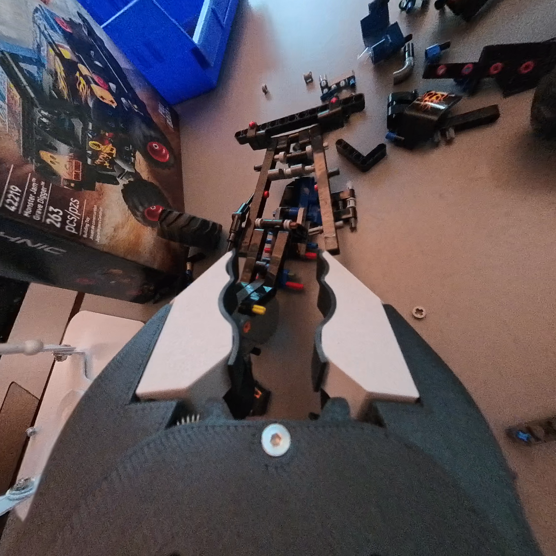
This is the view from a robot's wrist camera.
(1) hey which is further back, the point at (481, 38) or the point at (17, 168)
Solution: Farther: the point at (481, 38)
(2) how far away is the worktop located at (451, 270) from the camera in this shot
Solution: Close to 14.9 centimetres.
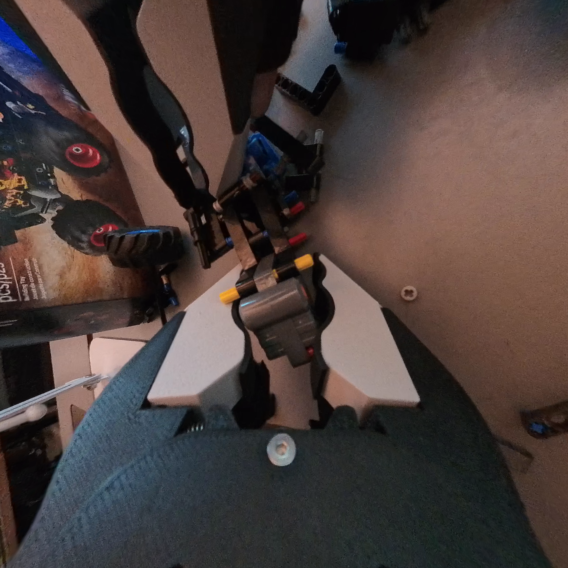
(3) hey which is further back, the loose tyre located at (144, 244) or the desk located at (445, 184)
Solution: Farther: the loose tyre
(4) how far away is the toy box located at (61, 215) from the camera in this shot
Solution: Close to 18.5 centimetres.
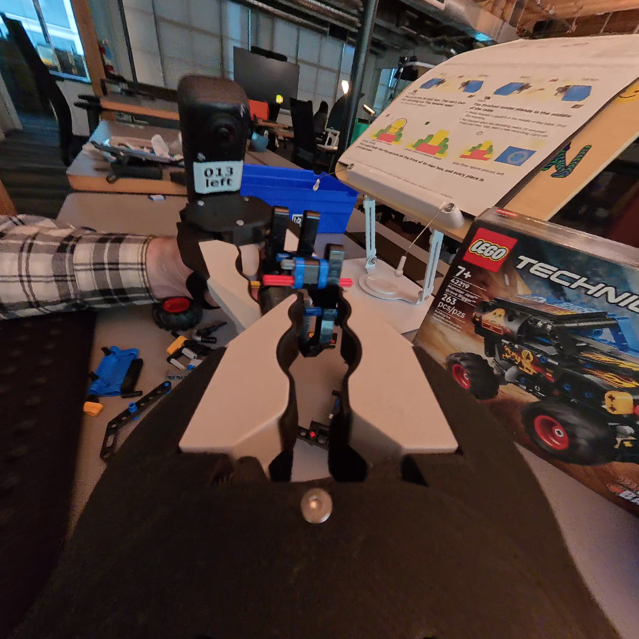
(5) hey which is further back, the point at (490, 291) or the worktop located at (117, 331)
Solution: Farther: the worktop located at (117, 331)
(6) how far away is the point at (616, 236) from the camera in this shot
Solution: Close to 97.3 centimetres.
